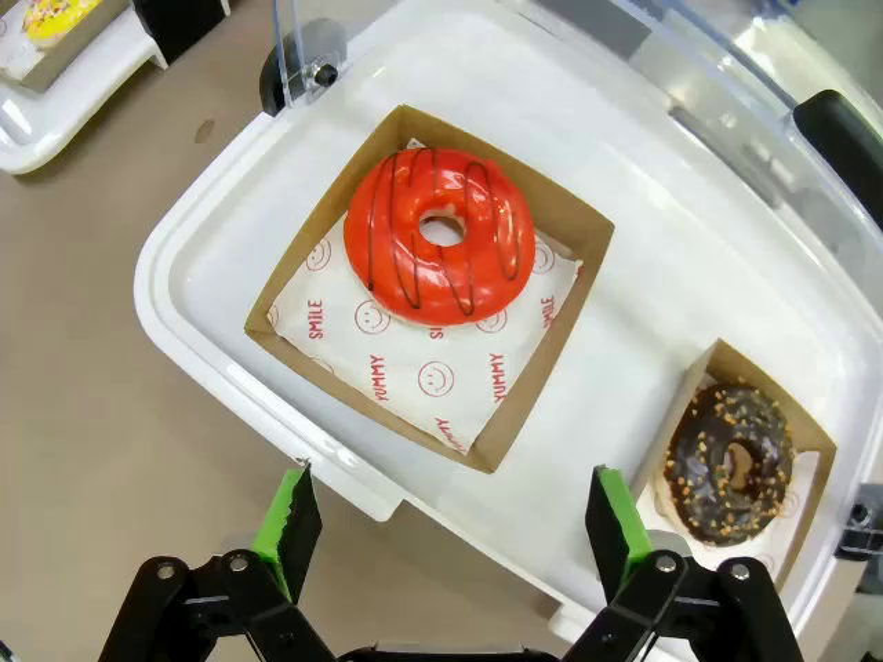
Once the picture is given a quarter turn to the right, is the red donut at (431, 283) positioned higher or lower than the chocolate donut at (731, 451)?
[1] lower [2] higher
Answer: 2
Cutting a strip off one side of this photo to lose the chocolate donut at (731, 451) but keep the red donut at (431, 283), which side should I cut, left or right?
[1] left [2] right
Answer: 2
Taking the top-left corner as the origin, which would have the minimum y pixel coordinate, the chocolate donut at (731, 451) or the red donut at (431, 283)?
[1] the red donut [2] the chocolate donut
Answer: 1
